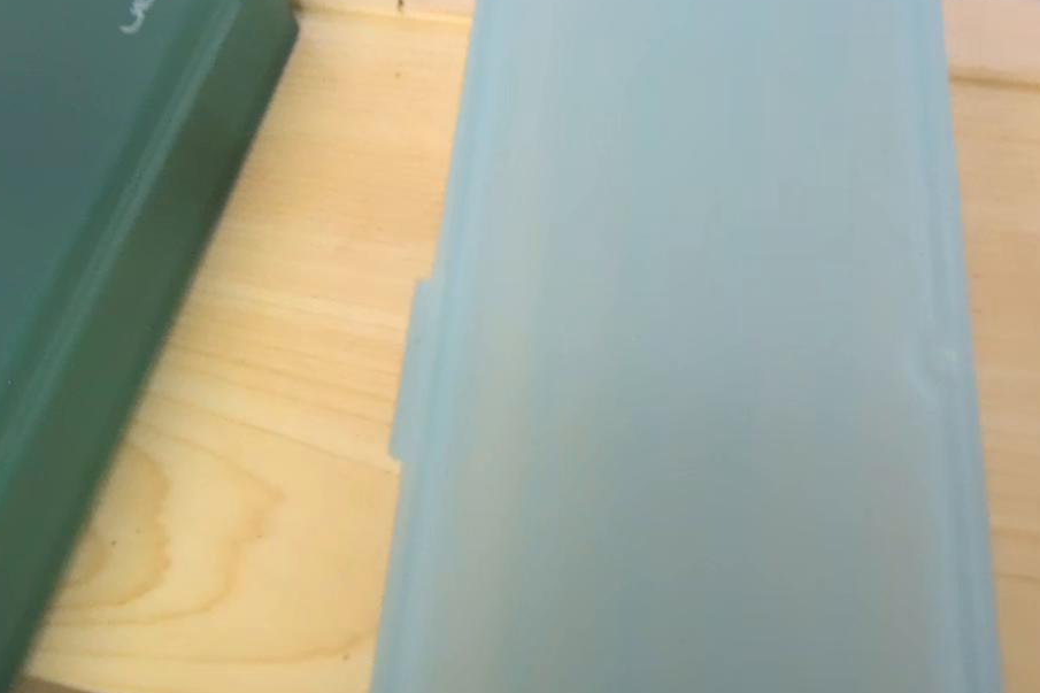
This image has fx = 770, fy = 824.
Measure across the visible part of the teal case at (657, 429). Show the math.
Actual size ≈ 8.1 cm
Opposite edges: (395, 429), (977, 429)
Size in the image = 977 − 395 = 582 px
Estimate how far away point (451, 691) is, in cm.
9.9
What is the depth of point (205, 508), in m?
0.140
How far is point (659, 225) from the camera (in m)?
0.117
